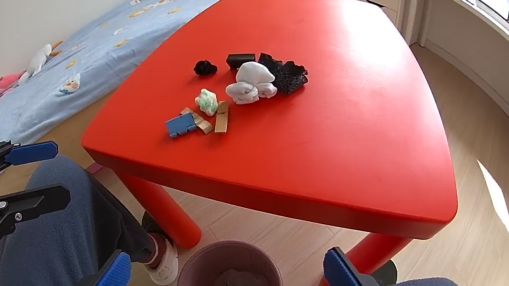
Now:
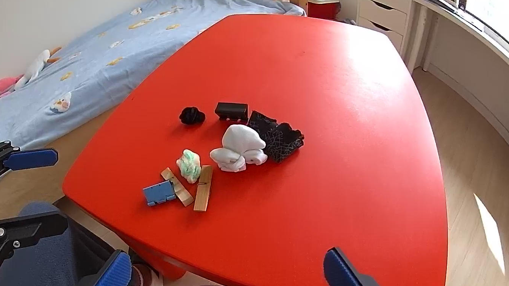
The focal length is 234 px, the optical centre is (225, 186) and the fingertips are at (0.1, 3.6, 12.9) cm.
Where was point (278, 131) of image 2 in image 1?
[285, 67]
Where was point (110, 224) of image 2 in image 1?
[134, 161]
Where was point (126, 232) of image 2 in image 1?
[150, 164]
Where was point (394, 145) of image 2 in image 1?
[394, 88]
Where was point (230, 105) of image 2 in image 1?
[239, 55]
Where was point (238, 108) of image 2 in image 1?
[246, 57]
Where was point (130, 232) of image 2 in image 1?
[154, 162]
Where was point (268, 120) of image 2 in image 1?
[275, 60]
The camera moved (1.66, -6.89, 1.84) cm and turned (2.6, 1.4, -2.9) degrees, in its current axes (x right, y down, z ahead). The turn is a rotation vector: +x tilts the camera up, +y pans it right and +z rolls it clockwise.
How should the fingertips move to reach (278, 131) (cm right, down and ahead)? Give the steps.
Same point in image 1: (285, 67)
Lens distortion: too large to triangulate
Estimated depth ~ 23.7 cm
Right of the camera ~ 5.6 cm
Down from the camera ~ -5.8 cm
From the fingertips = (right, down, depth) - fingertips = (5.6, -5.8, 23.7) - (0.1, 3.6, 12.9) = (5.5, -9.4, 10.8) cm
Between the fingers? no
